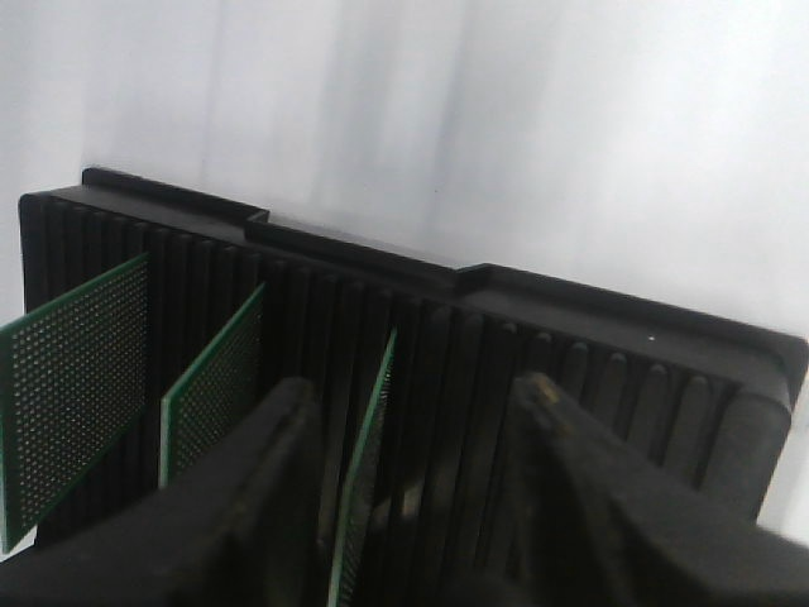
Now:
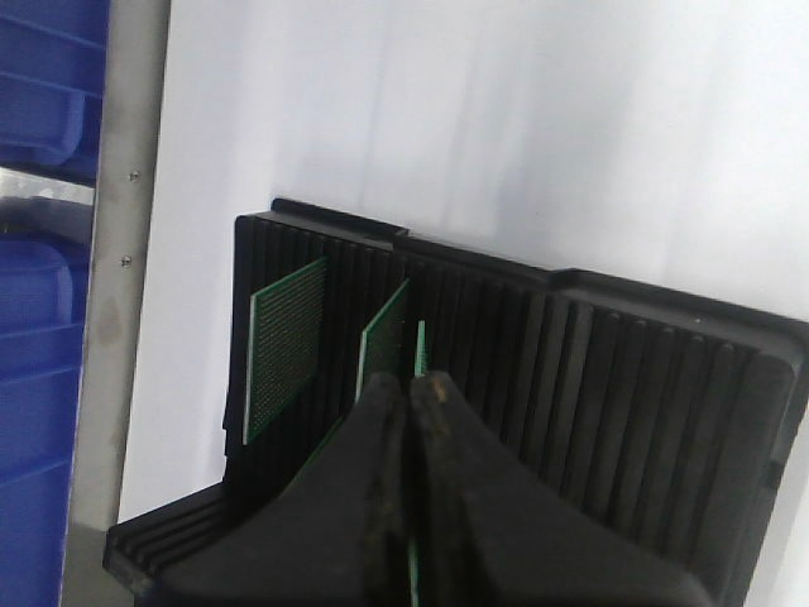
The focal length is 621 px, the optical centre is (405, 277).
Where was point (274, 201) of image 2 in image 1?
[85, 172]
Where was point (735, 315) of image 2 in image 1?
[692, 326]
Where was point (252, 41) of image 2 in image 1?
out of view
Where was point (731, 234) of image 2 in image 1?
[686, 219]
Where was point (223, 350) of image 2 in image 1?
hidden
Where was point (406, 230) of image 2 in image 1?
[264, 213]
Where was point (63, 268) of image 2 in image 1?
out of view
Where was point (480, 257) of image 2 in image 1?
[363, 251]
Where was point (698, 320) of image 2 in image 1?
[650, 337]
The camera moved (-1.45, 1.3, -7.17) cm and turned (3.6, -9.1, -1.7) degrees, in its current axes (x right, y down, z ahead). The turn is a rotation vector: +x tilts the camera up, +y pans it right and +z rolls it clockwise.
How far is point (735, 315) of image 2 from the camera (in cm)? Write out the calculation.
Same point in image 1: (692, 326)
Lens distortion: small
Without the rotation = (692, 326) rotated by (-3.6, 9.1, 1.7) degrees = (823, 383)
Shift in x = 823 − 735 = 88 px
Pixels from centre = 823 − 405 = 418 px
Depth = (focal length × move right − pixels from centre × move ahead) ÷ shift = (621 × (-1.45) − 418 × (-7.17)) ÷ 88 = (-900.45 − (-2997.06)) ÷ 88 = 2096.61 ÷ 88 = 23.8 cm
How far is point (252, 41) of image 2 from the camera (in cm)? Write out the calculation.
Same point in image 1: out of view, so can't triangulate
Depth ≈ 35.9 cm
